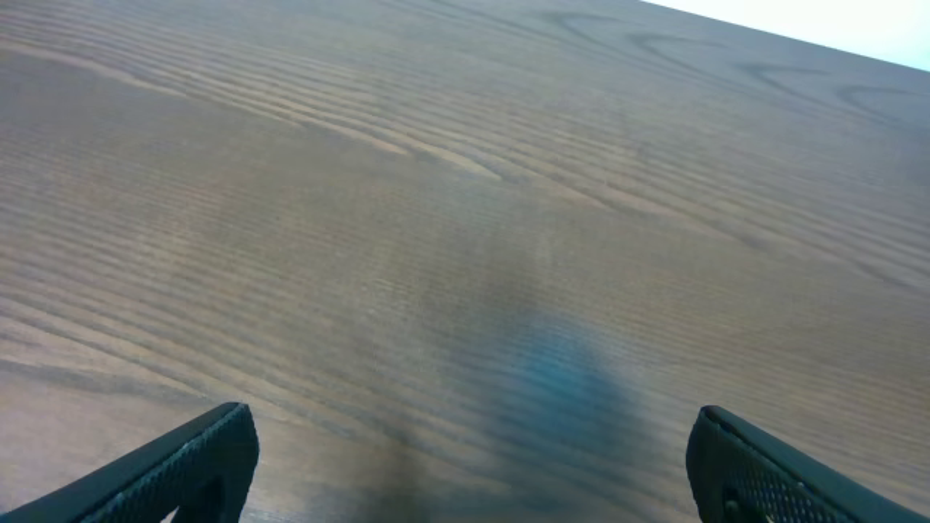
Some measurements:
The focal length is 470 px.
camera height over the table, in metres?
Roughly 0.209 m

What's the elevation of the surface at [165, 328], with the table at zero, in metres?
Roughly 0.000 m

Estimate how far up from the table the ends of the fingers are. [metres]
Roughly 0.114 m

